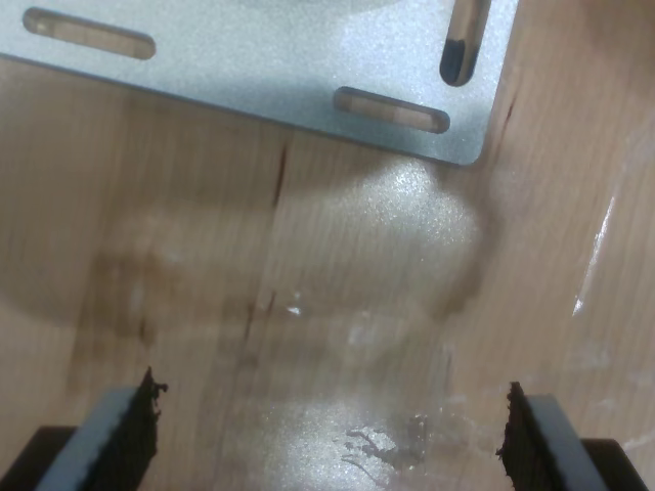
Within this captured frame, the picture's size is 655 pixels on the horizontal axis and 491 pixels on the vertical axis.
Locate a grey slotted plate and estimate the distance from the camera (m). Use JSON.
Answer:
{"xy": [267, 60], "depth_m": 0.172}

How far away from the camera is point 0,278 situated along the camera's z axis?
0.174 m

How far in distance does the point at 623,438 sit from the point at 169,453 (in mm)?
141

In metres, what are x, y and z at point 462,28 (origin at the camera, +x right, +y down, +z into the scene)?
(0.036, -0.061, 0.177)

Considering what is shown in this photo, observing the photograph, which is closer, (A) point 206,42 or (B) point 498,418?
(A) point 206,42

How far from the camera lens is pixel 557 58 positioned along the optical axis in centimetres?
18.2

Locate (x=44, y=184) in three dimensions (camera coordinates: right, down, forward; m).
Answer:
(-0.080, -0.016, 0.172)

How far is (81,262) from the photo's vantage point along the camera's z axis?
0.576 ft

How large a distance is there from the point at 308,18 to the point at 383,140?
0.127 ft

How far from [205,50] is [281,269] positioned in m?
0.064

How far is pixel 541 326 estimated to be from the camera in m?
0.192

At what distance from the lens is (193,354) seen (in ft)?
0.597

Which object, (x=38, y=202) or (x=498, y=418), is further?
(x=498, y=418)

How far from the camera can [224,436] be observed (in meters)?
0.187

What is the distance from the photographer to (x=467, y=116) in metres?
0.178

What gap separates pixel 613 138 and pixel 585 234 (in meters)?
0.029

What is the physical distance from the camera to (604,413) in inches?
7.76
